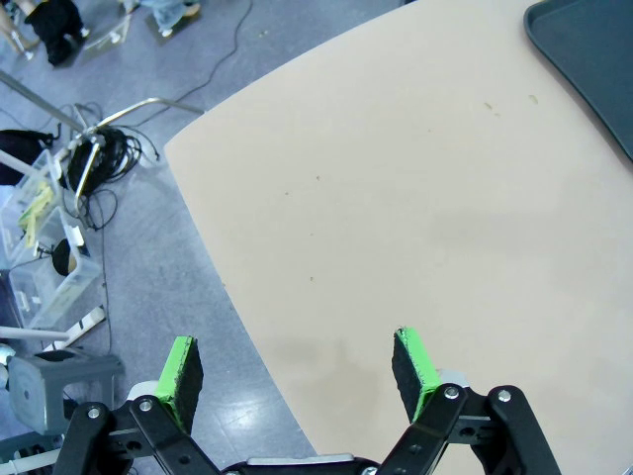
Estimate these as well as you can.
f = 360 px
Question: Camera-to-tray @ [593, 58] range? Tell me briefly.
Answer: Approximately 29.3 cm.

Question: Between the spot at [350, 105] and the spot at [544, 281], which is nearer the lens? Answer in a sentence.
Answer: The spot at [544, 281] is closer.

Question: How far is the spot at [183, 448] from me, looking through this camera? Tell me briefly.
Answer: 7.6 cm or so.

Question: Distance of the spot at [205, 64] from the lens? Answer in a sentence.
Answer: The depth is 154.3 cm.

